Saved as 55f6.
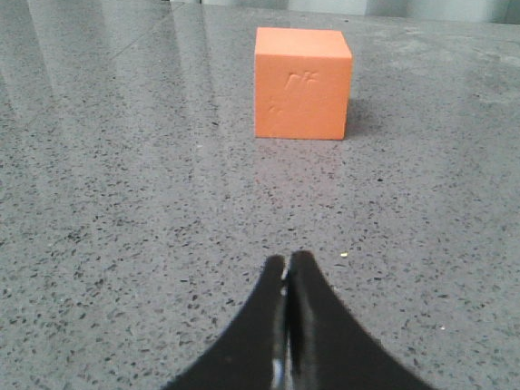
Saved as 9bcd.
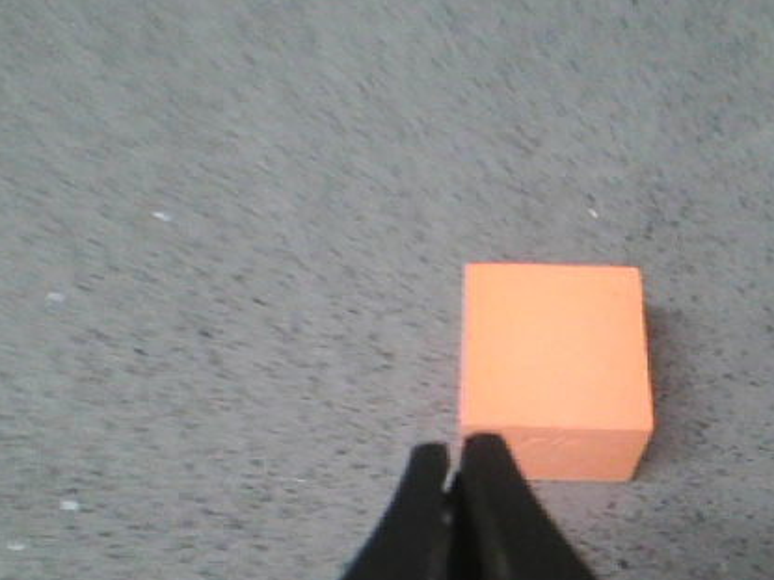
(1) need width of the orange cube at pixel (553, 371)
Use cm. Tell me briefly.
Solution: I'd say 6.2cm.
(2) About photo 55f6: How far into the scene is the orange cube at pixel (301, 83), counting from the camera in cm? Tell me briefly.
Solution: Close to 28.5cm.
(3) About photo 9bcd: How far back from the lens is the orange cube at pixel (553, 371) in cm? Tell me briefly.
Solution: Estimated at 30.1cm.
